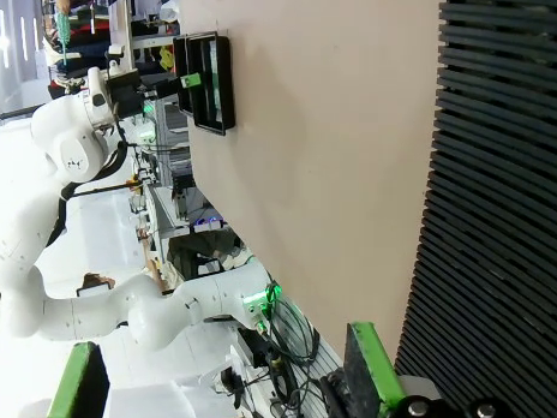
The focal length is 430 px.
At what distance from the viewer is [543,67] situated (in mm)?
211

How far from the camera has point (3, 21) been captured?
4.767m

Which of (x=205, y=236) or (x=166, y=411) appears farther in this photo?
(x=205, y=236)

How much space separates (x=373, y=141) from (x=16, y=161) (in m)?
4.124

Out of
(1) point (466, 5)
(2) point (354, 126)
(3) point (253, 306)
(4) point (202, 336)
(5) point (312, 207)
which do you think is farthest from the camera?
(4) point (202, 336)

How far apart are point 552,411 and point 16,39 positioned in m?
7.143

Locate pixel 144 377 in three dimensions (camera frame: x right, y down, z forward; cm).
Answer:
(-105.1, 134.0, 316.6)

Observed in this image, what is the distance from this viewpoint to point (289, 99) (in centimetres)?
56.3

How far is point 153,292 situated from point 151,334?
0.122 meters

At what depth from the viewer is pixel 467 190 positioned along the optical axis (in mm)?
292

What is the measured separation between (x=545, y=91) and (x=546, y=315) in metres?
0.138

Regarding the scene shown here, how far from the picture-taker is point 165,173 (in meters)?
2.788

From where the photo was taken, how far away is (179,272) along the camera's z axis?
3.293 meters

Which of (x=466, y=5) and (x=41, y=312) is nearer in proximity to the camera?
(x=466, y=5)

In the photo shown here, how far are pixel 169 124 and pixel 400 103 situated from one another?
2412mm

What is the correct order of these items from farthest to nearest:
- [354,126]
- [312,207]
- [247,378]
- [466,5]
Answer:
[247,378]
[312,207]
[354,126]
[466,5]

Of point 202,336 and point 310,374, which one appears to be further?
point 202,336

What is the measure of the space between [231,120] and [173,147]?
6.605ft

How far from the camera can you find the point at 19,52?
5643 mm

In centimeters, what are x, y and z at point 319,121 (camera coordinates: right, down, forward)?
(4.9, -10.2, 50.3)

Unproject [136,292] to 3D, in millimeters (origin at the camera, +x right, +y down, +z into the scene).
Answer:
(-367, 216, 1072)

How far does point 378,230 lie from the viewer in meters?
0.435

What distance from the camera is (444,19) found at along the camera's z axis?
0.895 ft
